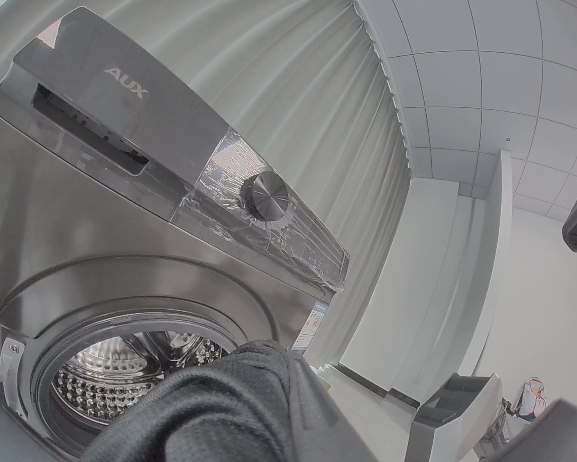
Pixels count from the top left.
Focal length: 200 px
Relative to the camera, the spot at <388, 134> sits at a depth of 1.88 m.
Relative to the camera, the spot at <365, 349> sits at a depth of 2.08 m.
Relative to the camera, the spot at <276, 325> sits at a depth of 0.32 m.
Relative to the camera, the spot at <166, 241> sits at a depth of 0.17 m.
Relative to the camera, the spot at <189, 241> sits at a depth of 0.19 m.
Relative to the camera, the spot at <382, 129> sits at a depth of 1.74 m.
